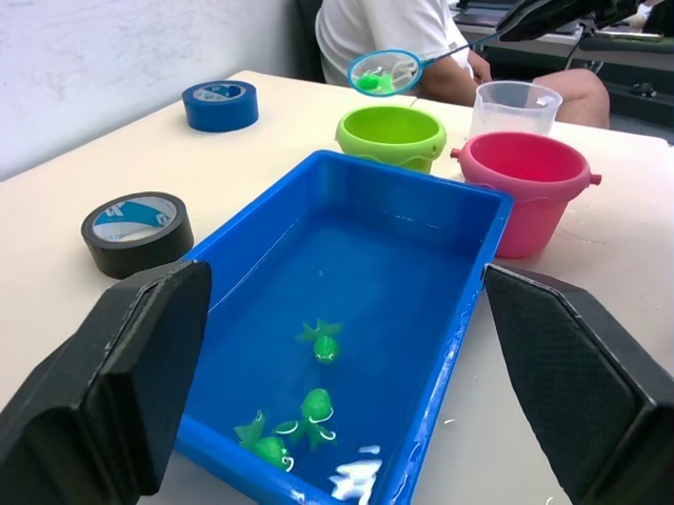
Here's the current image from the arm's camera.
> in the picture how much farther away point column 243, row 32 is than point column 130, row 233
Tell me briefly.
472 mm more distance.
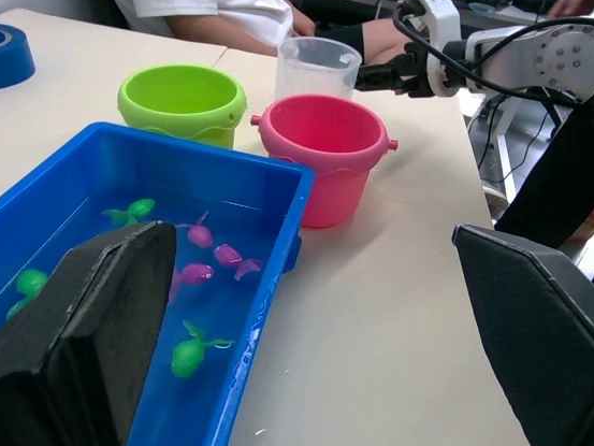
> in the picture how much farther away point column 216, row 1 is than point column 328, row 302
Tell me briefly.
505 mm more distance.
